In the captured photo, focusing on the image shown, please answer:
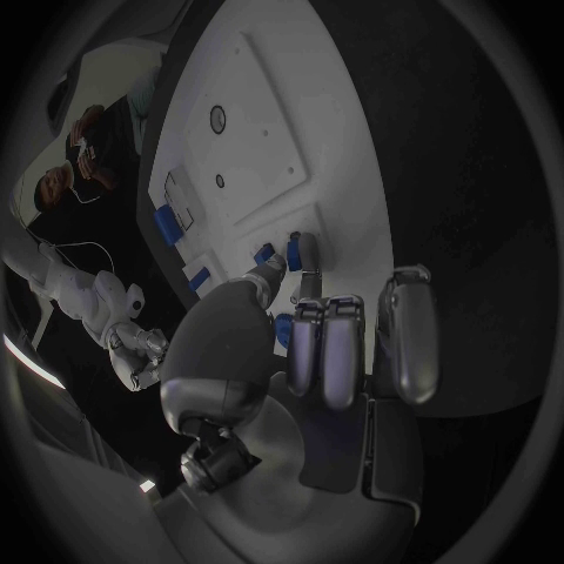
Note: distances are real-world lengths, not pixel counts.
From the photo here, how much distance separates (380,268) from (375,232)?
0.028 metres

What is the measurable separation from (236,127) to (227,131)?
12 millimetres

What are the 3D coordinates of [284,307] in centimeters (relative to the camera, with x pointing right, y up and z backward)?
(0.0, -2.7, -22.0)

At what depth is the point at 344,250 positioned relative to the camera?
0.131m

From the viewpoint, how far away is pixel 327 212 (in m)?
0.121

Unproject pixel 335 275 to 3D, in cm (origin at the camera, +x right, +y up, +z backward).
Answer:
(4.9, 0.6, -15.0)

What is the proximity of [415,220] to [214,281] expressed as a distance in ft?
0.919

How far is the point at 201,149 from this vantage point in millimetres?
133

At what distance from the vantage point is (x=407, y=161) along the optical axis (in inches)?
3.00

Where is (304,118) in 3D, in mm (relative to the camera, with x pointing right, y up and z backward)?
(14, 95, -89)

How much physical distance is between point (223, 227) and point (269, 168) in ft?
0.340

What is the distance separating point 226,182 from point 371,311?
18.4 centimetres

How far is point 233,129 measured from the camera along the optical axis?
10.8cm

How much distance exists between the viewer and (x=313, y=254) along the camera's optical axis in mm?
124

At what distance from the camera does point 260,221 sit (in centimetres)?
15.9

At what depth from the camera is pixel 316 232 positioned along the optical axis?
0.126m

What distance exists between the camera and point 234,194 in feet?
0.478

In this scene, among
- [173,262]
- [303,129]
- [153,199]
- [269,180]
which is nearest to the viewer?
[303,129]

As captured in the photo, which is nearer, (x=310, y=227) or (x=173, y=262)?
(x=310, y=227)

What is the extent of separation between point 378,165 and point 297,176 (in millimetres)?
61

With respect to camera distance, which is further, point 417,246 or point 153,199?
point 153,199

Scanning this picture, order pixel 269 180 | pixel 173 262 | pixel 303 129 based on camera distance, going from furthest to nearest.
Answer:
pixel 173 262, pixel 269 180, pixel 303 129

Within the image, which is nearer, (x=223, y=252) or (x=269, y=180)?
(x=269, y=180)
